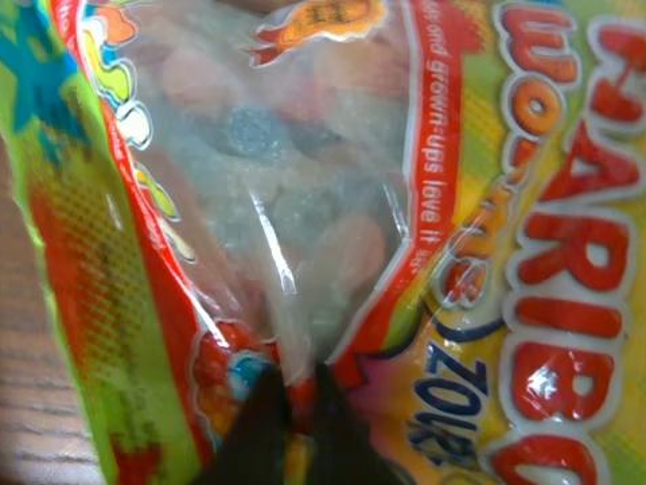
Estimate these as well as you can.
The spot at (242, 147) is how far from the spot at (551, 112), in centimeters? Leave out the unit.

7.9

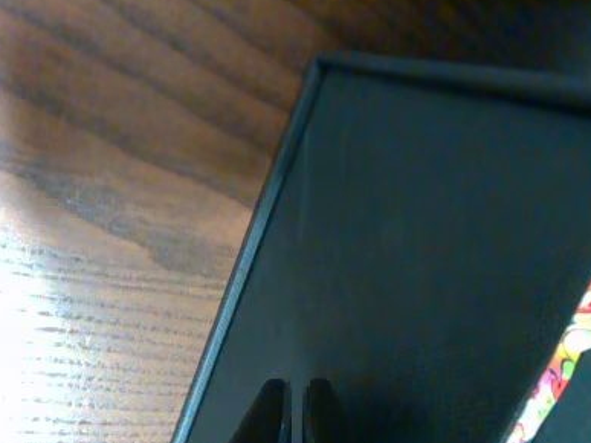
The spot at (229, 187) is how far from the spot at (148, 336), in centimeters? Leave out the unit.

4.4

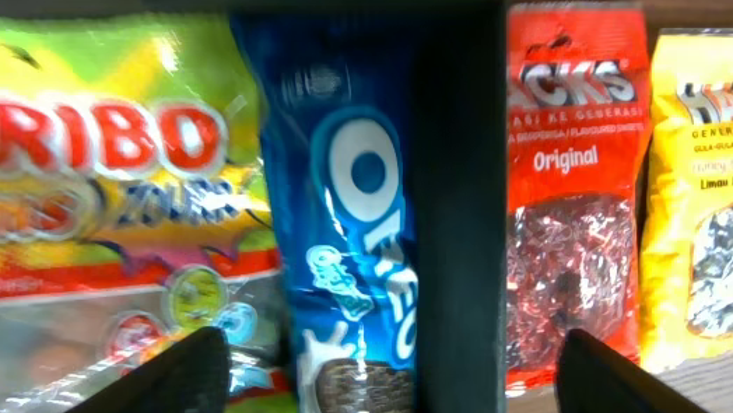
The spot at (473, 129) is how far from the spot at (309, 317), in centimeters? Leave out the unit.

7.8

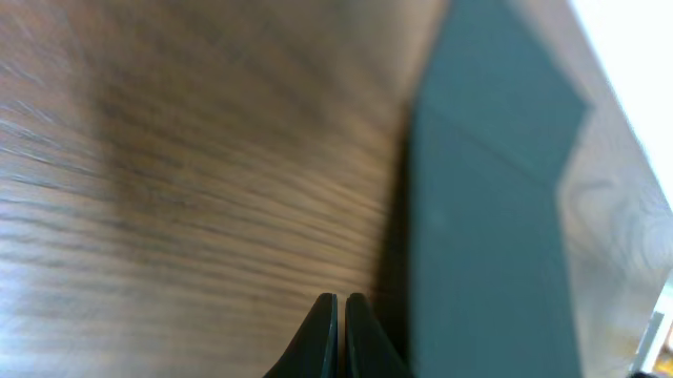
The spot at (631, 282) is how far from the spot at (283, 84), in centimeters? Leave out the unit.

69.5

